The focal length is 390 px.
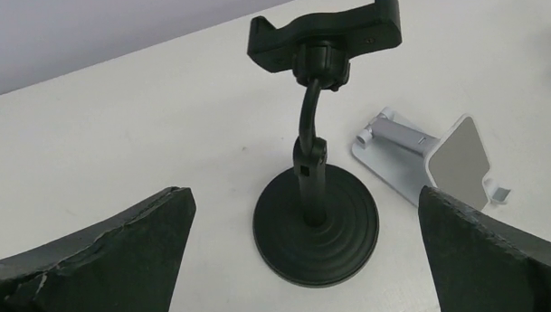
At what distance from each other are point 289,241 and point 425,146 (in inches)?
5.55

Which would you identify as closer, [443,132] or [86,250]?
[86,250]

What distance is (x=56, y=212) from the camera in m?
0.41

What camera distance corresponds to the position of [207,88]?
453 mm

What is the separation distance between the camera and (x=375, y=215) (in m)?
0.35

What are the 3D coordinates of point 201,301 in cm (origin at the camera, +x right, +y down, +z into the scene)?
(-6.3, 12.5, 34.5)

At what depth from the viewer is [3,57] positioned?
467mm

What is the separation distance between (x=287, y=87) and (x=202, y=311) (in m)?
0.24

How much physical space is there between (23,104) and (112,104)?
0.368 ft

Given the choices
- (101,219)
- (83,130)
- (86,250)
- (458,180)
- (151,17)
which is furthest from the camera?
(151,17)

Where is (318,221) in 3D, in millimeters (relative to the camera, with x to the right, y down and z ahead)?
(37, 55, 333)

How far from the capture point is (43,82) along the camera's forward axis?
49.2 cm

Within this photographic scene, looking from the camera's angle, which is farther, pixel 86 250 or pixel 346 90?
pixel 346 90

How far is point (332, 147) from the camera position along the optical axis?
15.57 inches

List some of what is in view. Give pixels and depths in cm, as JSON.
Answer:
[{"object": "black clamp stand", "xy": [317, 153], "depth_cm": 22.5}]

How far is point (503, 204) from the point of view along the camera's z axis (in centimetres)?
33.7

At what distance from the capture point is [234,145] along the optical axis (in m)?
0.41

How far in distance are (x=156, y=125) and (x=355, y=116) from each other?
216 millimetres
